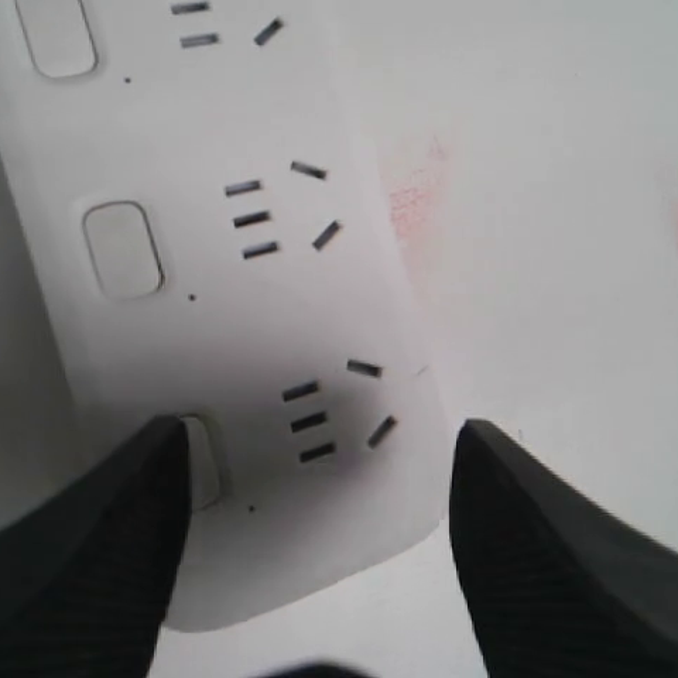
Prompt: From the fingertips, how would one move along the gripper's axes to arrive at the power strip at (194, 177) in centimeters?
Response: left 2.4 centimeters, then up 5.1 centimeters, then forward 3.2 centimeters

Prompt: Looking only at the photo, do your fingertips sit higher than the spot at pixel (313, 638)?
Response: yes

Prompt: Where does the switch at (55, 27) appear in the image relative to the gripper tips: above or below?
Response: above

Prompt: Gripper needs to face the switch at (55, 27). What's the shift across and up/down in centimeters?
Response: left 4.7 centimeters, then up 7.7 centimeters

